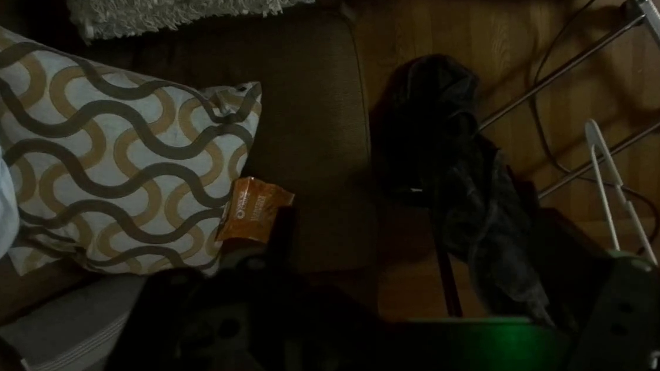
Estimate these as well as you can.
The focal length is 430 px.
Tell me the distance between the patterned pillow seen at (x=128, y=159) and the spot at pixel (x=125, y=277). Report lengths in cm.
30.1 cm

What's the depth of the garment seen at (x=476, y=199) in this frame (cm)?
Maybe 61.2 cm.

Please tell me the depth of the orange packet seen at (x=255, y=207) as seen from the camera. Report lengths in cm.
The camera is 86.5 cm from the orange packet seen at (x=255, y=207).

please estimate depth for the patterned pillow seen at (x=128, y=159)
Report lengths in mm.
Looks like 738 mm.

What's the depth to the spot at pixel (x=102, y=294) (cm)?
It's 88.7 cm away.

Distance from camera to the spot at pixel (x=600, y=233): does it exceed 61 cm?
Yes

